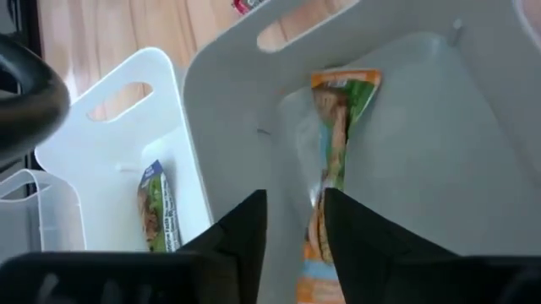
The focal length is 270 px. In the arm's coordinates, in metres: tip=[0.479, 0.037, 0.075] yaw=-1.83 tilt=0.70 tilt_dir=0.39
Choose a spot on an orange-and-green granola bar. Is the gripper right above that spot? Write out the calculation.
Orange-and-green granola bar: at (338, 127)
Going straight down, the gripper lands at: (340, 204)
Error right in the image ≈ 0.003 m
Error up in the image ≈ 0.046 m
Image right, in the arm's axes = (cos(yaw), sin(yaw)) = (cos(-1.83), sin(-1.83)) = (-0.256, -0.967)
Image up, in the arm's axes = (-sin(yaw), cos(yaw)) = (0.967, -0.256)
Move = error right × image right + error up × image up = 0.003 × (-0.256, -0.967) + 0.046 × (0.967, -0.256) = (0.044, -0.015) m
Target = tip + move = (0.479, 0.037) + (0.044, -0.015) = (0.523, 0.022) m
Length of the move = √(0.044² + (-0.015)²) = 0.046 m
Lined up (within 0.02 m)? 0.046 ≥ 0.02, so no
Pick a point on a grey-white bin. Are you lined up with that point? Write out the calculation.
Grey-white bin: at (423, 169)
Going straight down, the gripper lands at: (340, 204)
Error right in the image ≈ 0.047 m
Error up in the image ≈ 0.019 m
Image right, in the arm's axes = (cos(yaw), sin(yaw)) = (cos(-1.83), sin(-1.83)) = (-0.256, -0.967)
Image up, in the arm's axes = (-sin(yaw), cos(yaw)) = (0.967, -0.256)
Move = error right × image right + error up × image up = 0.047 × (-0.256, -0.967) + 0.019 × (0.967, -0.256) = (0.006, -0.050) m
Target = tip + move = (0.479, 0.037) + (0.006, -0.050) = (0.485, -0.013) m
Length of the move = √(0.006² + (-0.050)²) = 0.050 m
Lined up (within 0.02 m)? 0.050 ≥ 0.02, so no
